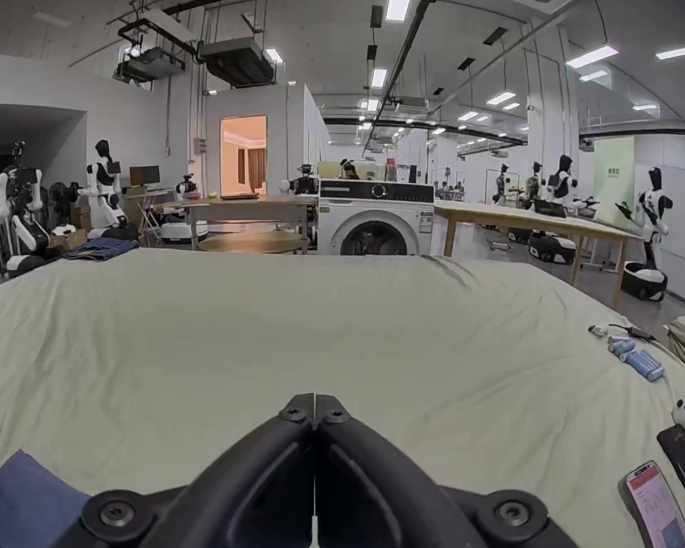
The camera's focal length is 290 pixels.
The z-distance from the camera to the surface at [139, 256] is 898 millimeters.
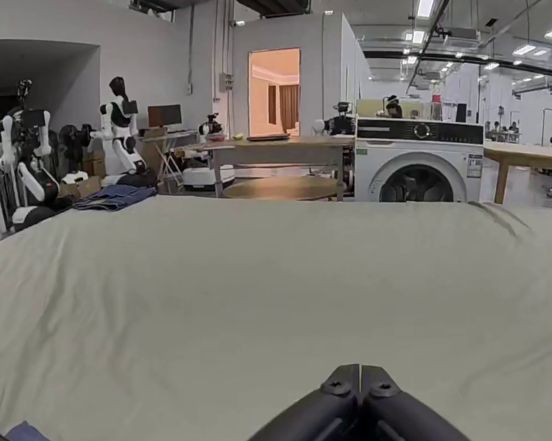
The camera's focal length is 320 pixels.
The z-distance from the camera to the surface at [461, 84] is 6393 millimeters.
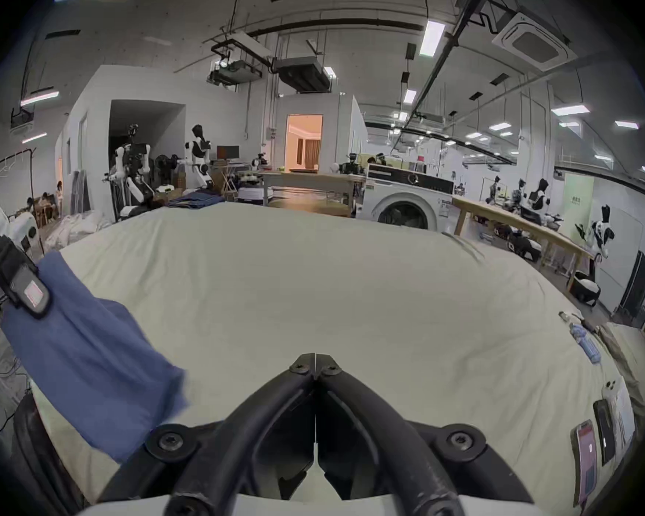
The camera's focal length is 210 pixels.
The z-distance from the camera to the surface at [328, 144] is 5614 millimeters.
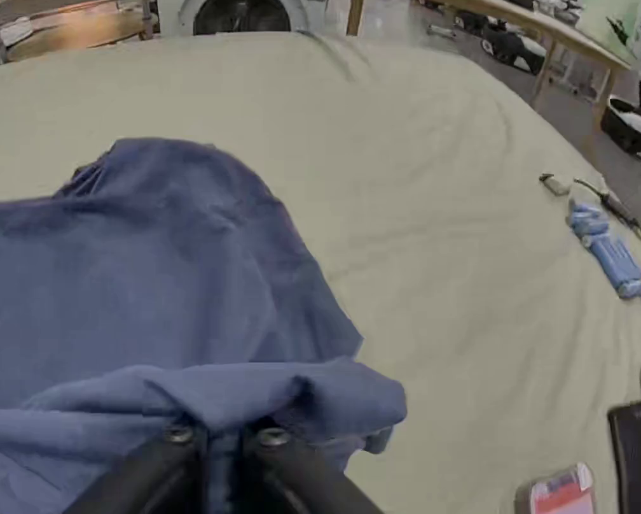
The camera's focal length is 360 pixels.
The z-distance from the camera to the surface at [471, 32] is 4044 millimeters.
